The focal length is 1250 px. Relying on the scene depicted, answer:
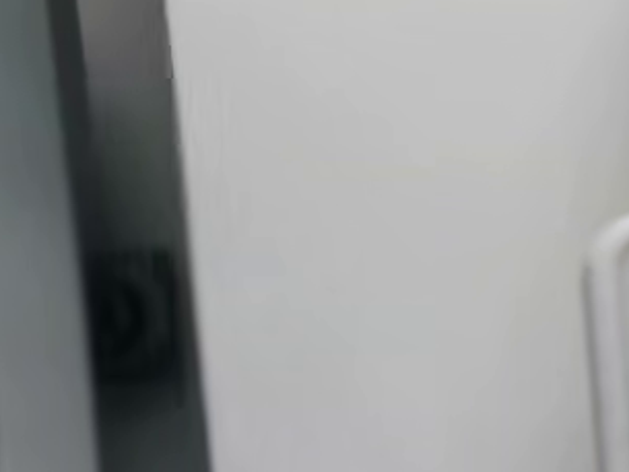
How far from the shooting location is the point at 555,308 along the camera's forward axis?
271 mm

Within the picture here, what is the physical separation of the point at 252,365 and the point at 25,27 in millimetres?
173

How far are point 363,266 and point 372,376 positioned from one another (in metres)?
0.024

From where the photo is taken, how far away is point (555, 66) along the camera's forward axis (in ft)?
0.888

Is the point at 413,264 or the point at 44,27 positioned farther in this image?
the point at 44,27

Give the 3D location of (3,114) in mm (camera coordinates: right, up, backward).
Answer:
(-96, 38, -404)

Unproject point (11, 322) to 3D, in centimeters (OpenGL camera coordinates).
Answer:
(-9.4, -2.7, -40.4)

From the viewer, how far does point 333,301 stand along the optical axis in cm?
28.0

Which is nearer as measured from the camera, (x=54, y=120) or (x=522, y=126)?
(x=522, y=126)

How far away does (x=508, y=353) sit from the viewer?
274 mm

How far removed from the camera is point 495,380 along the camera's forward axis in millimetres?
274

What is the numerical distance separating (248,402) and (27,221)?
14.8 centimetres

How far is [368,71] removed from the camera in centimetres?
27.7

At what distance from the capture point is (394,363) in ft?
0.912

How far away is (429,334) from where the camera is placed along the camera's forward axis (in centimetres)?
27.7

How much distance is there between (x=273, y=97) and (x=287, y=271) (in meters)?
0.039

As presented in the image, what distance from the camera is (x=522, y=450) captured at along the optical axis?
274 mm

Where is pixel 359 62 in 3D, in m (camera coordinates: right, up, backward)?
(0.010, 0.038, -0.277)

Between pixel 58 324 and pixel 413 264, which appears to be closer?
pixel 413 264

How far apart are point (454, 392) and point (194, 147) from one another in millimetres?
79

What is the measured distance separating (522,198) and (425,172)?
0.022m
